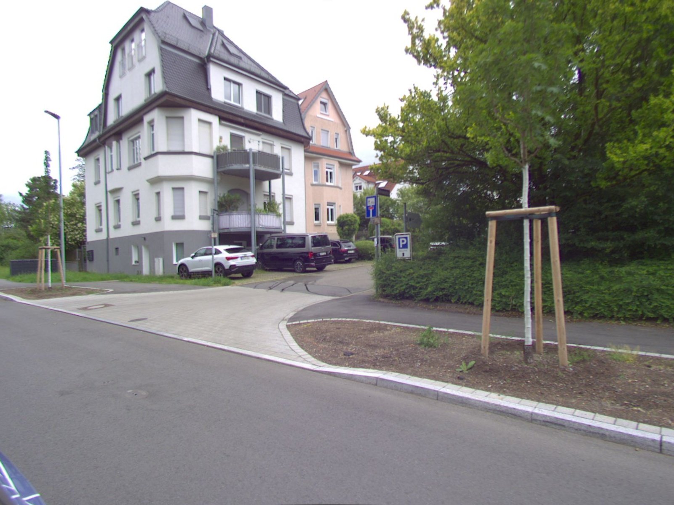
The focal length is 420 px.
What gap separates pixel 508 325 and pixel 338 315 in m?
3.24

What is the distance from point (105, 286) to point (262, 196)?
10796 mm

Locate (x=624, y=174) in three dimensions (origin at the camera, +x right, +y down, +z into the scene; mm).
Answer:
(5919, -1560, 8770)

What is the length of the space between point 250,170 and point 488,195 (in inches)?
553

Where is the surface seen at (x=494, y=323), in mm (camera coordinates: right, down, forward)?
(2825, 1235, 7590)

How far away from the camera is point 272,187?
2742cm

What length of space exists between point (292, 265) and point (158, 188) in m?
8.52

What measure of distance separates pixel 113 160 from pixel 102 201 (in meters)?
3.96

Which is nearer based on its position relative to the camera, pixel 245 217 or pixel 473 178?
pixel 473 178

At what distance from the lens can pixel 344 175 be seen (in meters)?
38.9

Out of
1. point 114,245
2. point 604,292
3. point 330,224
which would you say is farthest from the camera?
point 330,224

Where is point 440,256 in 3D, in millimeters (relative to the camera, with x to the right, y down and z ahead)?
(2869, 105, 11716)

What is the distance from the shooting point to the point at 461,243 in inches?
450

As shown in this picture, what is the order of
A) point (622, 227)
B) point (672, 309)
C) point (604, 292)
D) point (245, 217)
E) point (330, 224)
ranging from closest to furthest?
point (672, 309) < point (604, 292) < point (622, 227) < point (245, 217) < point (330, 224)

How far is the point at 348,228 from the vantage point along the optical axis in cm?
2839

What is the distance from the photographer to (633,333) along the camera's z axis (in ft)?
21.4

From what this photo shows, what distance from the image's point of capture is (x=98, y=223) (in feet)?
99.7

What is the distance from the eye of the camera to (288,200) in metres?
29.0

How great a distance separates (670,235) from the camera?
822cm

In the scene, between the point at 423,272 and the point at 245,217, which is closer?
the point at 423,272

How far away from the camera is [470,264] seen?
9994 millimetres

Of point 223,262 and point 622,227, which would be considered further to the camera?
point 223,262

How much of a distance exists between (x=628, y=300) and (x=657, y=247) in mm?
1641
